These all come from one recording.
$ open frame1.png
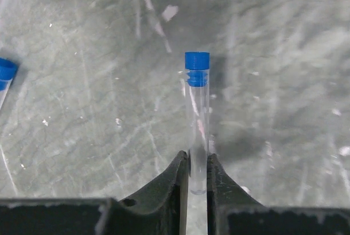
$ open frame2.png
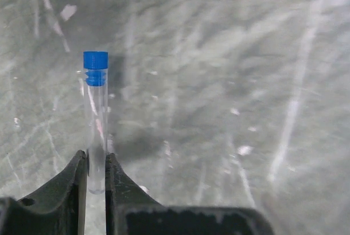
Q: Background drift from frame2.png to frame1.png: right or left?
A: Right
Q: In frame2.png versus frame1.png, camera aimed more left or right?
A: Right
